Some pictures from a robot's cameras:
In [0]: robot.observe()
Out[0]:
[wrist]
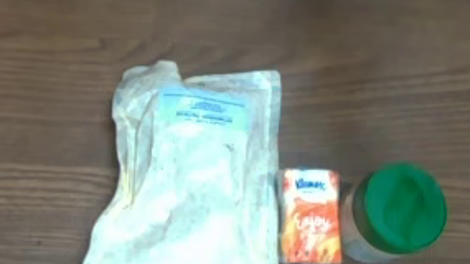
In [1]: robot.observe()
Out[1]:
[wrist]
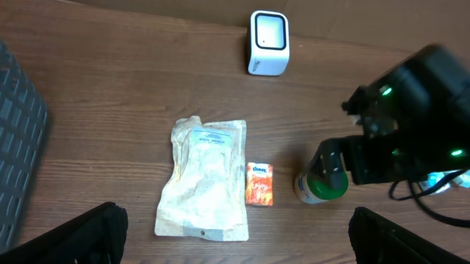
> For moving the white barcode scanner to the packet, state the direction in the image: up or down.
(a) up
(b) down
b
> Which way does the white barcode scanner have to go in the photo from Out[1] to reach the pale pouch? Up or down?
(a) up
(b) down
b
